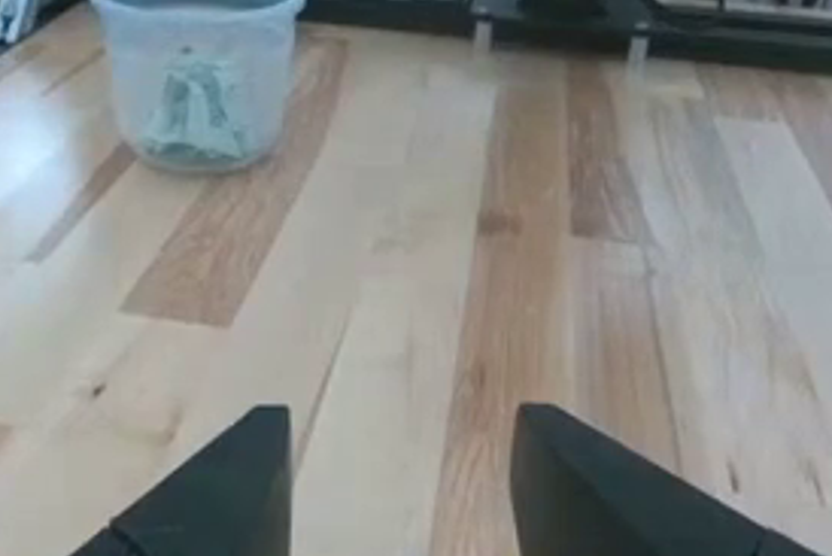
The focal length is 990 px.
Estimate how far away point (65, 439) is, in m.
0.317
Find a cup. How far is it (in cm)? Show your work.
Location: (195, 65)
Edge pixels: (110, 65), (293, 65)
Apparent span = 293 − 110 = 183 px
Real span ≈ 8.7 cm
Depth = focal length × real span ÷ apparent span = 990 × 8.7 ÷ 183 = 47.1 cm
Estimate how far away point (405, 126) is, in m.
0.556
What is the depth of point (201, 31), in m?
0.445
